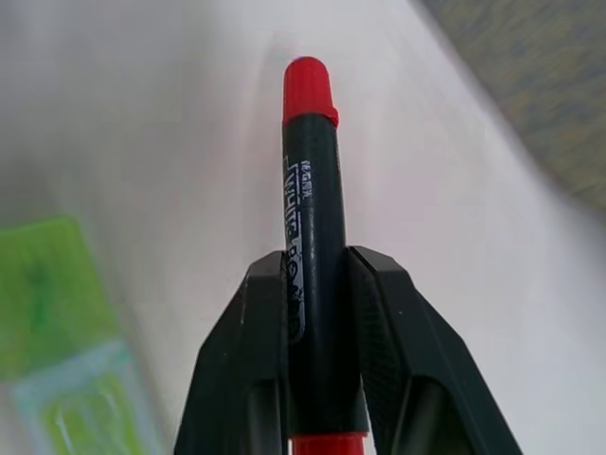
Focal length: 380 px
- Out of the spot at (199, 173) and the spot at (145, 359), which is closer in?
(A) the spot at (145, 359)
(B) the spot at (199, 173)
- A
- From the camera, how far is the red cap at (308, 91)?
(A) 112 mm
(B) 60 mm
- A
- depth from camera for the spot at (314, 67)
(A) 54 mm
(B) 117 mm
- B
- Does the camera see the spot at (399, 281) from a shorter distance than the spot at (445, 91)?
(A) Yes
(B) No
- A
- Checking: how far is the spot at (145, 389) from my camera right now?
(A) 106 mm
(B) 305 mm
(C) 180 mm
(D) 62 mm
- A
- distance camera the spot at (326, 344)
(A) 82 mm
(B) 48 mm
- A
